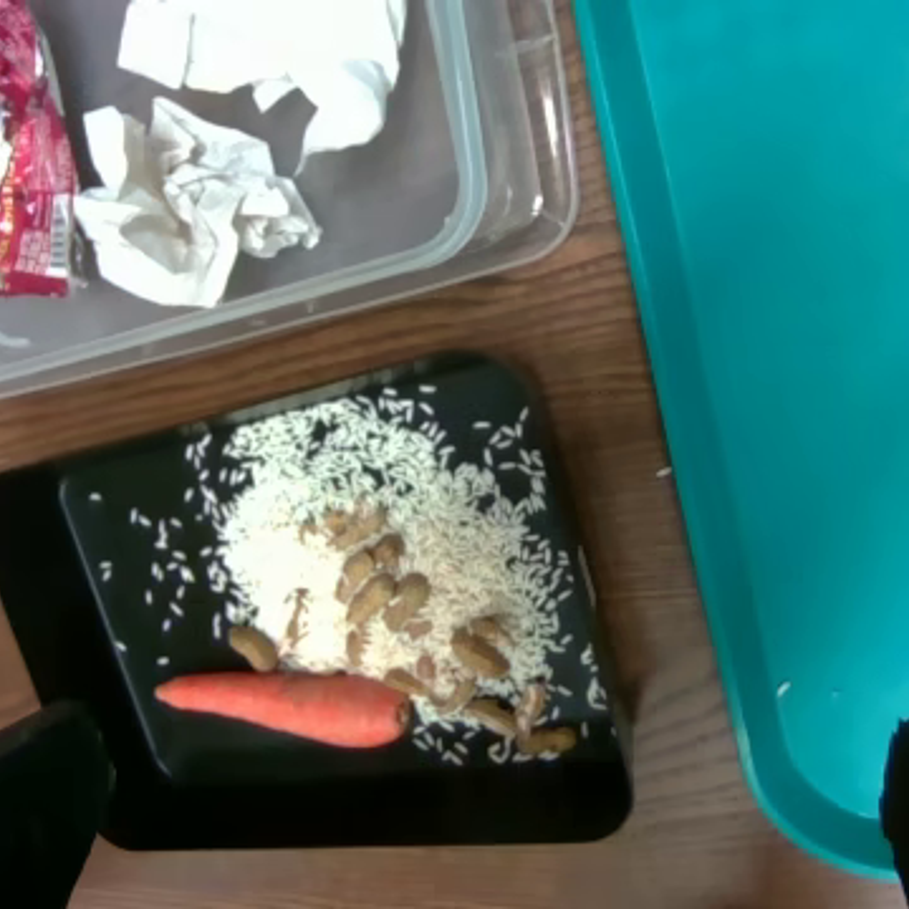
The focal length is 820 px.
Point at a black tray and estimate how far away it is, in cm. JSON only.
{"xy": [228, 784], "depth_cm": 40.4}
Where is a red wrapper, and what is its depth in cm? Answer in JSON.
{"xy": [8, 185], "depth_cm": 33.0}
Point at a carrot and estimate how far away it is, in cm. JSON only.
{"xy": [347, 710], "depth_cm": 34.5}
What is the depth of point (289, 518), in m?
0.35
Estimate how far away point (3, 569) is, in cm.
37.2
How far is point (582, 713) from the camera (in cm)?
33.1
